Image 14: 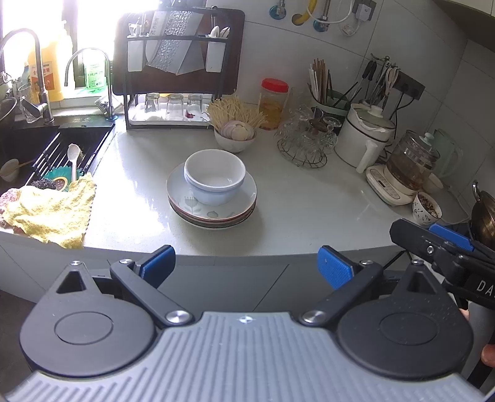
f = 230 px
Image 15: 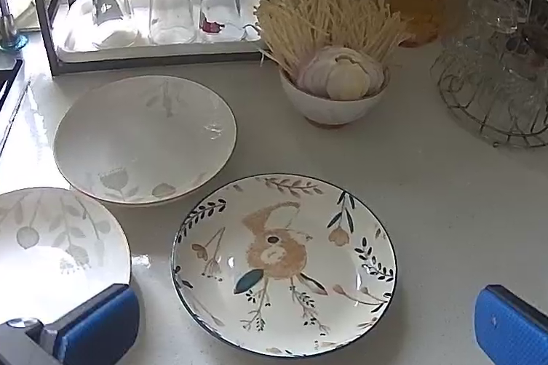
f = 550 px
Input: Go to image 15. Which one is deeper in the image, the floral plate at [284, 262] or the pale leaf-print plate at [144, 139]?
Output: the pale leaf-print plate
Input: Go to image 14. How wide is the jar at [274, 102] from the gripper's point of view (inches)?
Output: 3.6 in
